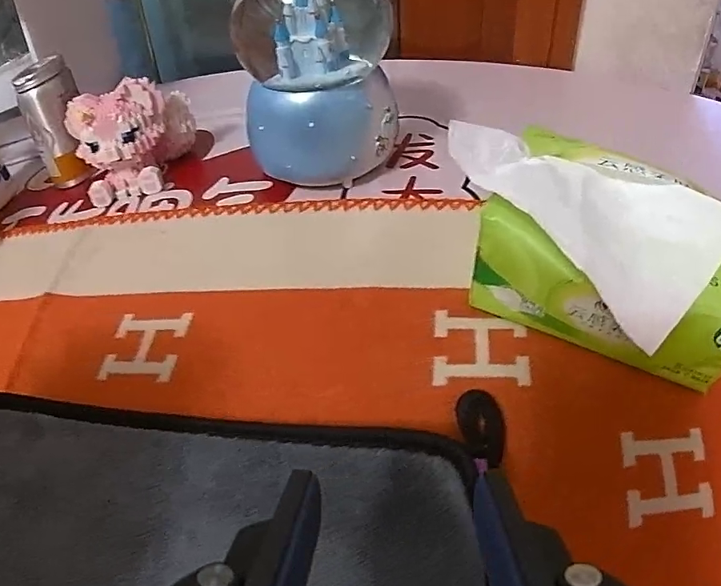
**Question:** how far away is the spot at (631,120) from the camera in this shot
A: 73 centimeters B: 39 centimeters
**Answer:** B

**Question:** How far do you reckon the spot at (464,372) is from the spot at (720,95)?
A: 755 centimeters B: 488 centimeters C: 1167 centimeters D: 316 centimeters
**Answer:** D

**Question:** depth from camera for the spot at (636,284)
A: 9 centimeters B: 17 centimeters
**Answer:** B

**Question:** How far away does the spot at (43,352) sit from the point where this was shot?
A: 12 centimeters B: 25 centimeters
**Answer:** B

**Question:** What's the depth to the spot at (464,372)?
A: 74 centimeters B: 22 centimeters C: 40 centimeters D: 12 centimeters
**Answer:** B

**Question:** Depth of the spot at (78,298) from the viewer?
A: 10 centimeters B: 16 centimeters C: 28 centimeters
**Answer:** C

